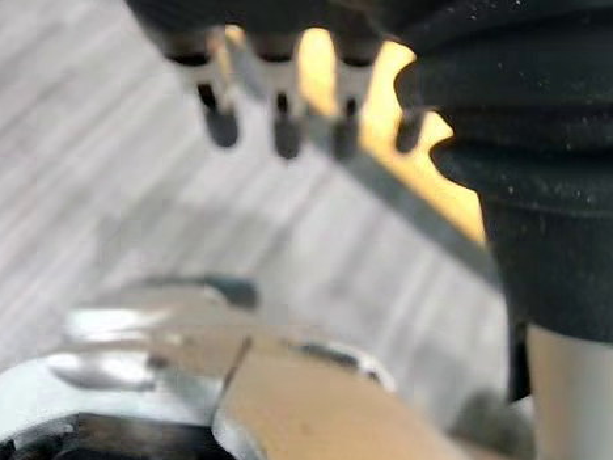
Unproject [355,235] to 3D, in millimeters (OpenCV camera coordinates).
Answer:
(82, 9, 655)

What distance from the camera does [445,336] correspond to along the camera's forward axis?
670mm

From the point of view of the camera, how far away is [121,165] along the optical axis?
55.8 cm

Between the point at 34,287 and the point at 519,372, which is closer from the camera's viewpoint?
the point at 519,372

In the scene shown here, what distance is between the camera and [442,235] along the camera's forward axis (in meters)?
0.710

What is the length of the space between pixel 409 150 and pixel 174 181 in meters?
0.481

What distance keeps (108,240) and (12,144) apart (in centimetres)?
17.6

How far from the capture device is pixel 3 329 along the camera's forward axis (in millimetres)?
472

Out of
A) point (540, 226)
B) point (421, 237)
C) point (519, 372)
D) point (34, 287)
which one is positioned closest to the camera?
point (540, 226)

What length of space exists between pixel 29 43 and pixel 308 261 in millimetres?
506

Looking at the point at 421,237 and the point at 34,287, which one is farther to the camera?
the point at 421,237

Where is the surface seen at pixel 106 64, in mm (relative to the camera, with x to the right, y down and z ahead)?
(-294, -243, 583)

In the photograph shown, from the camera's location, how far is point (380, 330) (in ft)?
2.071

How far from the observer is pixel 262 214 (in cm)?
61.0

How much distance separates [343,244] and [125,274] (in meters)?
0.329

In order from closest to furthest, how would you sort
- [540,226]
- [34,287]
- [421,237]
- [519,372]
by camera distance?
1. [540,226]
2. [519,372]
3. [34,287]
4. [421,237]

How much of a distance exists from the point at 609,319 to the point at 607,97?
0.136ft

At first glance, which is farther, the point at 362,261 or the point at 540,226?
the point at 362,261

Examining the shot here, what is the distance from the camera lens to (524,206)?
66mm

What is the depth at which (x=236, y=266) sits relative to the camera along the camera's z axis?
0.579 meters

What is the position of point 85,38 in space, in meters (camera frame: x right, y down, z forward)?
(-0.325, -0.281, 0.581)

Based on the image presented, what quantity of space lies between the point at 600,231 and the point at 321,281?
0.560 meters

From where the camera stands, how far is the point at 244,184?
0.611m
